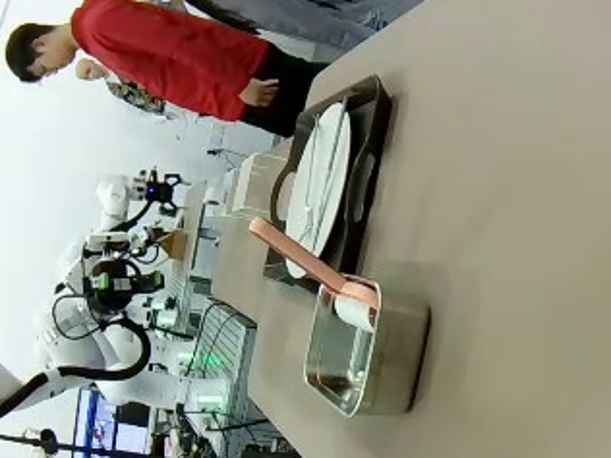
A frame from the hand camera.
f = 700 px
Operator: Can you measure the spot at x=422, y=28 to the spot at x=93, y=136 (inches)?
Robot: About 159.3 inches, straight-line.
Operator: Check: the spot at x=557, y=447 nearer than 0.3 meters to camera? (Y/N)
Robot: N
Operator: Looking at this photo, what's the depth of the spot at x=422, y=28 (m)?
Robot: Roughly 0.813 meters.
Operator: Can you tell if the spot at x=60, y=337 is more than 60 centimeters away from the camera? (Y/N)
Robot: Y
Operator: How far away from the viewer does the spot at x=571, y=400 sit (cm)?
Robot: Its depth is about 41.5 centimeters.
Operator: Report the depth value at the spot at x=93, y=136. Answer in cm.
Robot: I'd say 453.0 centimeters.
